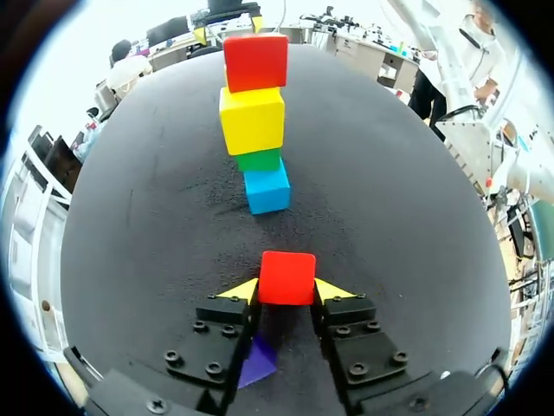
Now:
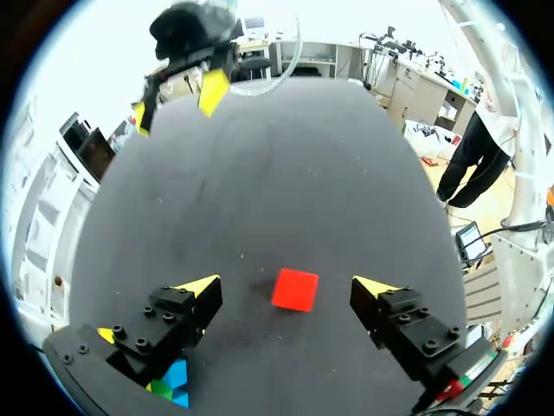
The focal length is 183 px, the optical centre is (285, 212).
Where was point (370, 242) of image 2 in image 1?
[352, 92]
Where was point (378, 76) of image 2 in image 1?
[319, 51]
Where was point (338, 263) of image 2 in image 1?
[341, 96]
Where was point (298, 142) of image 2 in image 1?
[290, 64]
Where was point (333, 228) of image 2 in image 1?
[330, 87]
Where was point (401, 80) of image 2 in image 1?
[341, 50]
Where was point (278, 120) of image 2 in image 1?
hidden
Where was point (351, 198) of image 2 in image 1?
[333, 80]
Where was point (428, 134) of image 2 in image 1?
hidden
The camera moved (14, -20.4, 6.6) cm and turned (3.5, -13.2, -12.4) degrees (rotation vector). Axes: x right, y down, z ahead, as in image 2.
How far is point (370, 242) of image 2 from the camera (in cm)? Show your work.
In image 1: (352, 92)
Lens distortion: too large to triangulate
Depth ≈ 17.9 cm
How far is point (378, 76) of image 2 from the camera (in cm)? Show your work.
In image 1: (319, 51)
Lens distortion: too large to triangulate
Depth ≈ 163.0 cm
